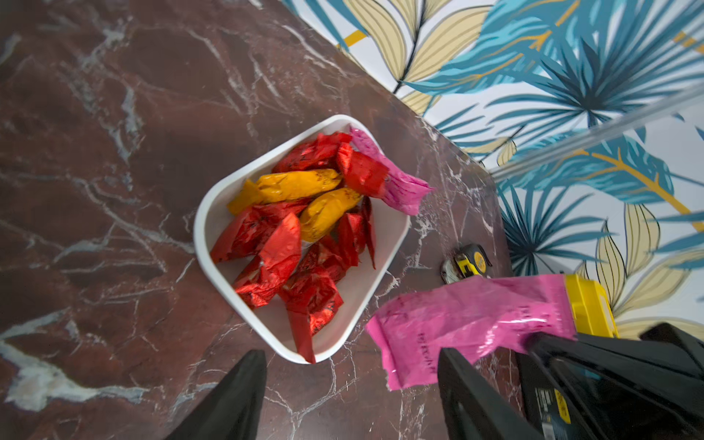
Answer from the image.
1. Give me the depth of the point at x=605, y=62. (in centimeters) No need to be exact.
52 cm
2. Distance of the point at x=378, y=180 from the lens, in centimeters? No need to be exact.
24 cm
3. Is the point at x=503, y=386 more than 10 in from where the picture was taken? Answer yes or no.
yes
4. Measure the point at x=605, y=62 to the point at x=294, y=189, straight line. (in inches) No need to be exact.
28 in
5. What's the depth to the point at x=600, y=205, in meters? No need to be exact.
0.67 m
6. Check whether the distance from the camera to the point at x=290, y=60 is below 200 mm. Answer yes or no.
no
